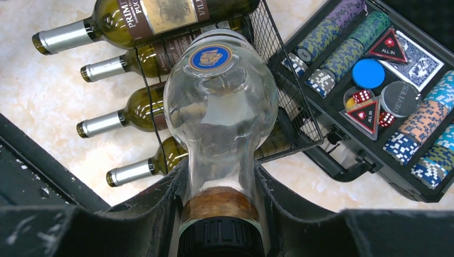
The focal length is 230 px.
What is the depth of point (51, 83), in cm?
44.8
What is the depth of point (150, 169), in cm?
35.3
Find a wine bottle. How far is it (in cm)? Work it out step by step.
Location: (127, 22)
Opposite edges: (54, 28), (241, 16)
Apparent span = sqrt((241 - 54)**2 + (28 - 16)**2) = 187 px
Actual span ~ 24.3 cm
Distance from the camera = focal length * actual span / apparent span = 230 * 24.3 / 187 = 29.9 cm
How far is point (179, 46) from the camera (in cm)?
35.4
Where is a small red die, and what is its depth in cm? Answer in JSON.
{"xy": [386, 119], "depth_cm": 35.6}
